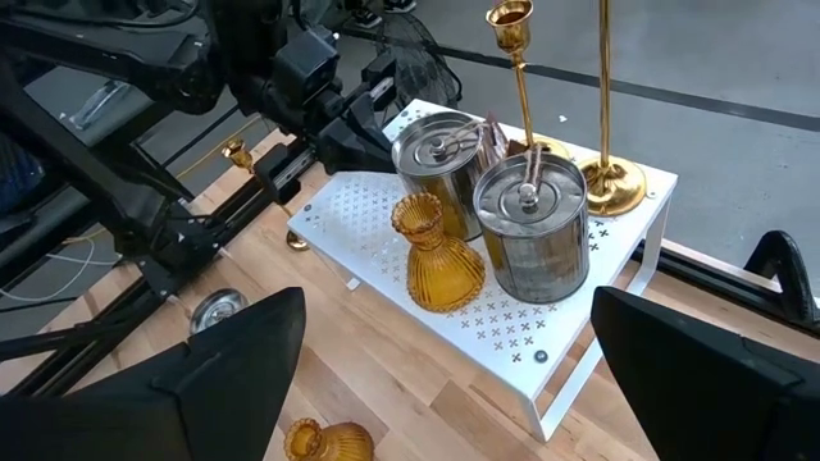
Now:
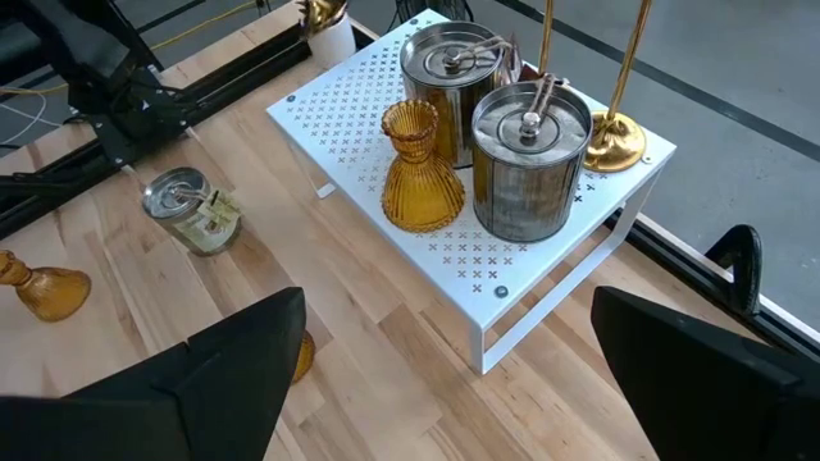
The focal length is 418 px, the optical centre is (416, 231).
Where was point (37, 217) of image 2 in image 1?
[98, 360]
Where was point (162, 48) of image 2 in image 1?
[186, 175]
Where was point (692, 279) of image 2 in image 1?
[737, 297]
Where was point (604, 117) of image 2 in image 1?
[598, 165]
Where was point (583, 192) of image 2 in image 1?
[598, 240]
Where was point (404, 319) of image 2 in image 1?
[454, 396]
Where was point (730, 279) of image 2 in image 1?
[778, 289]
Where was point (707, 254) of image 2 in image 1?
[746, 267]
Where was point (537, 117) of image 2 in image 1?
[533, 187]
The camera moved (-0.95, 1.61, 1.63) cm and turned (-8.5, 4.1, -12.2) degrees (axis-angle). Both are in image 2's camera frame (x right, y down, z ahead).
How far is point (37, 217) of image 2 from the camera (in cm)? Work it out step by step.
Match in image 1: (98, 360)
Lens distortion: small
Without the rotation = (98, 360) rotated by (8.5, -4.1, 12.2) degrees = (42, 226)
Parallax in y = 226 - 217 = 9 px, too small to triangulate
Estimated depth ~ 62.2 cm
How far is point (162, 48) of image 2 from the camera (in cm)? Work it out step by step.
Match in image 1: (186, 175)
Lens distortion: small
Without the rotation = (186, 175) rotated by (8.5, -4.1, 12.2) degrees = (161, 51)
Parallax in y = 51 - 48 = 3 px, too small to triangulate
Estimated depth ~ 246.8 cm
